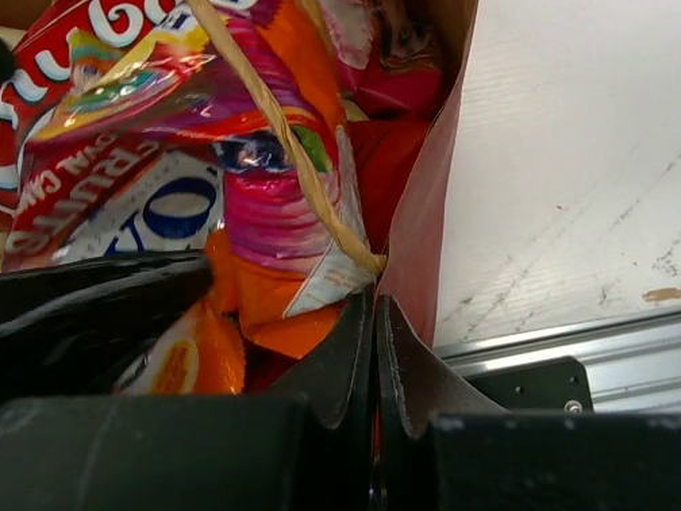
Prompt: Estimate, in the real 3D scene, the distance from the spot at (x=451, y=406) to the spot at (x=519, y=41).
Response: The direct distance between the spot at (x=451, y=406) and the spot at (x=519, y=41) works out to 39.8 centimeters.

Prompt: The spot at (x=519, y=41) and the spot at (x=199, y=298): which is further from the camera?
Response: In this photo, of the spot at (x=519, y=41) and the spot at (x=199, y=298), the more distant one is the spot at (x=519, y=41).

Prompt: Give the depth of the spot at (x=660, y=350) relative to the camera.
Response: The range from the camera to the spot at (x=660, y=350) is 37.8 centimeters.

Prompt: How far from the camera would you say the spot at (x=330, y=6) is?
Response: Looking through the camera, the spot at (x=330, y=6) is about 20.6 centimeters away.

Prompt: Now determine: the spot at (x=45, y=65) or the spot at (x=451, y=406), which is farther from the camera?
Response: Of the pair the spot at (x=45, y=65) and the spot at (x=451, y=406), the one farther out is the spot at (x=45, y=65).

Prompt: I'd like the distance from the camera to the spot at (x=561, y=116).
Response: Looking through the camera, the spot at (x=561, y=116) is about 37.4 centimeters away.

Prompt: The spot at (x=45, y=65) is how far from the spot at (x=199, y=298)?
Response: The vector from the spot at (x=199, y=298) to the spot at (x=45, y=65) has a length of 12.8 centimeters.

